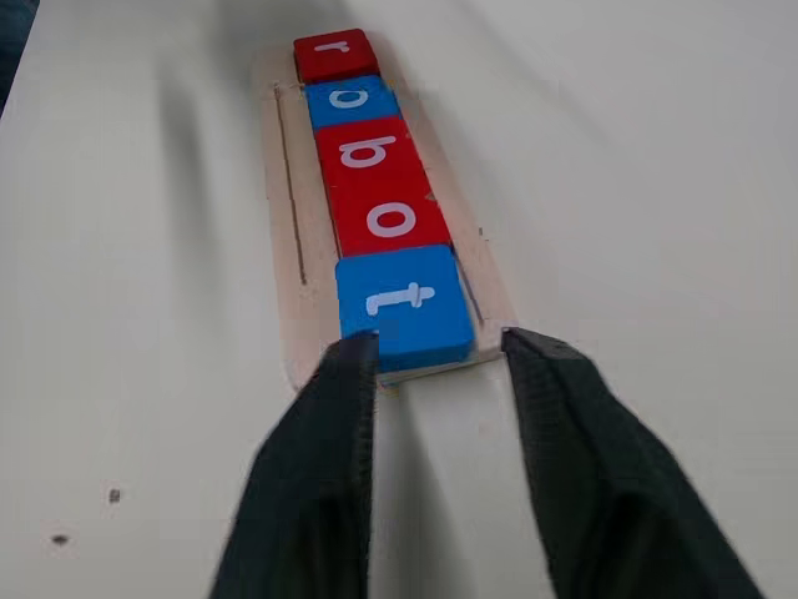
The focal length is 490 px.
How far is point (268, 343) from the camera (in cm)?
14.3
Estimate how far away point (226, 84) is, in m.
0.212
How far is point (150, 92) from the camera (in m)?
0.212
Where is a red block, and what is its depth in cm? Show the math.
Position in the image: (383, 205)
Endpoints: (330, 199), (426, 176)
Size in pixels = √((426 - 330)² + (199 - 176)²) = 99 px
Physical size ≈ 2.9 cm
Depth = focal length · physical size / size in pixels = 490 · 2.9 / 99 = 14.4 cm
